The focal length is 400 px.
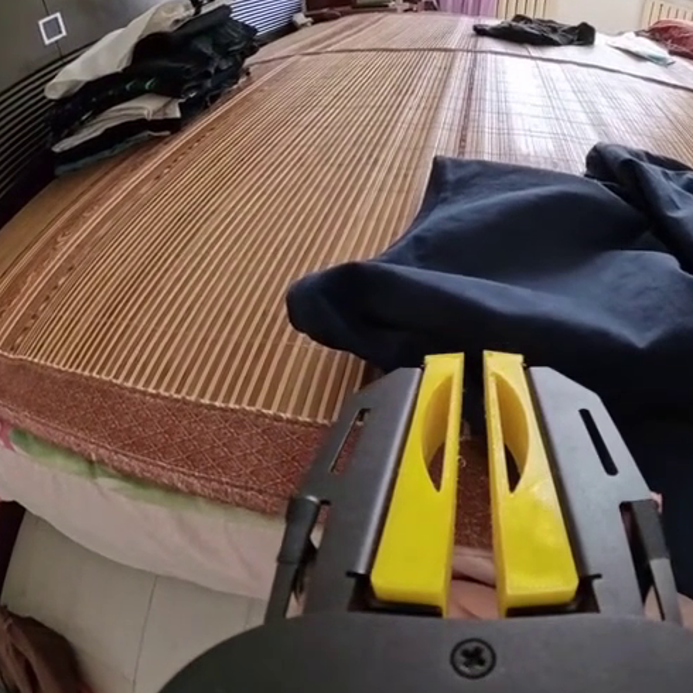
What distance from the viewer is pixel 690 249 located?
26.2 centimetres

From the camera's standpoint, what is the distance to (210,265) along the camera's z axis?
1.424 ft

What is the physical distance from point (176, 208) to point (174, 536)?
427mm

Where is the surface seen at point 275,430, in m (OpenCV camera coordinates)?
(-0.053, 0.060, 0.291)

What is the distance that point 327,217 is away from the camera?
45.9 cm

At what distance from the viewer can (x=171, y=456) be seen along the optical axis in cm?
29.3

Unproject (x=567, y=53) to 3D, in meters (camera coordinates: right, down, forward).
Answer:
(0.643, -0.979, 0.954)

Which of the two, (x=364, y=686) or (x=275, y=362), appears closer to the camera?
(x=364, y=686)

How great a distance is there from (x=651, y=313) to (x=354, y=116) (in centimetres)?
64.5

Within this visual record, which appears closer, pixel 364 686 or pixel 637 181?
pixel 364 686

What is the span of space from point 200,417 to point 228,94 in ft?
3.026

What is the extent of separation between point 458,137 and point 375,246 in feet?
1.010

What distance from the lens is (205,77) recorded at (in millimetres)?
760

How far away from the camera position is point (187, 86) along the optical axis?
28.20 inches

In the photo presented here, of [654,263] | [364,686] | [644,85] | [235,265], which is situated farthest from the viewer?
[644,85]

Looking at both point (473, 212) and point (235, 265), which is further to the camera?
point (235, 265)

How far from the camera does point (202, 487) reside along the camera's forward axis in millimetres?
274

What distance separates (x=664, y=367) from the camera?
0.179m

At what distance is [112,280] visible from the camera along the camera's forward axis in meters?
0.451

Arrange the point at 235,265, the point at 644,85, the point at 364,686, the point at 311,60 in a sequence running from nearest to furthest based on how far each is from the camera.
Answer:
the point at 364,686
the point at 235,265
the point at 644,85
the point at 311,60

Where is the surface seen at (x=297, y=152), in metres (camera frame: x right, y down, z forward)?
(-0.089, -0.299, 0.595)

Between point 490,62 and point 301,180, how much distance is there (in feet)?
2.404

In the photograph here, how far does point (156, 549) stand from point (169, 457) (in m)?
0.089
